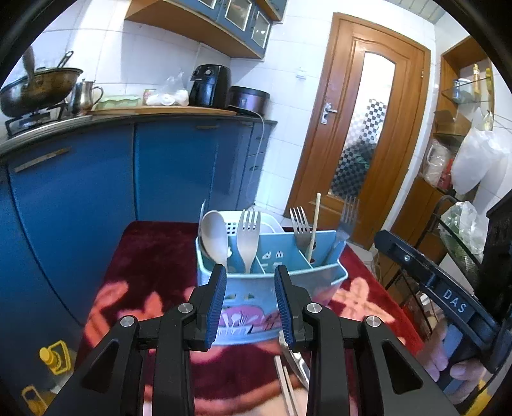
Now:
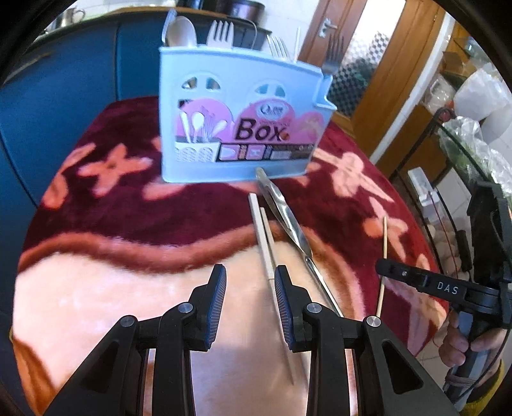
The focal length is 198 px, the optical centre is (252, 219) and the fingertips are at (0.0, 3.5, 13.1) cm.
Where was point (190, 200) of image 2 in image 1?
[228, 364]
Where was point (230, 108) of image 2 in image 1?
[262, 308]
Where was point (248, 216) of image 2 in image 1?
[274, 374]
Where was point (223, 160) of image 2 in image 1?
[254, 332]
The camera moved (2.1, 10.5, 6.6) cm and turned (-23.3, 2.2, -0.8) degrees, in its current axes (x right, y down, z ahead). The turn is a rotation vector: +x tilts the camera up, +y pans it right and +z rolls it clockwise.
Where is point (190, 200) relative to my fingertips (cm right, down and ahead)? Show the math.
Match in image 1: (228, 364)
Lens distortion: too large to triangulate
Depth by eye: about 18.6 cm
Right of the camera: about -6.0 cm
Down from the camera: about -1.8 cm
From the fingertips = (right, down, depth) - fingertips = (-6.0, -1.8, 18.6) - (0.0, 3.5, 13.1) = (-6.0, -5.3, 5.5) cm
Between the fingers? no
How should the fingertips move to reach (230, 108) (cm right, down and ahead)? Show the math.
Match in image 1: (262, 308)
Lens distortion: too large to triangulate
Depth by eye: about 15.2 cm
Right of the camera: about -1.9 cm
Down from the camera: about -9.6 cm
From the fingertips = (right, down, depth) - fingertips = (-1.9, -9.6, 15.2) - (0.0, 3.5, 13.1) = (-1.9, -13.1, 2.1) cm
Between the fingers? no
